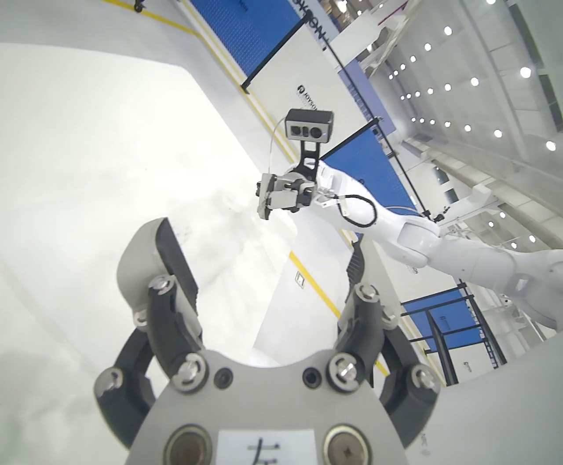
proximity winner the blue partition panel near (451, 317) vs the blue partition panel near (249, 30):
blue partition panel near (249, 30)
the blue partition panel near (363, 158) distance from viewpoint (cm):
261.6
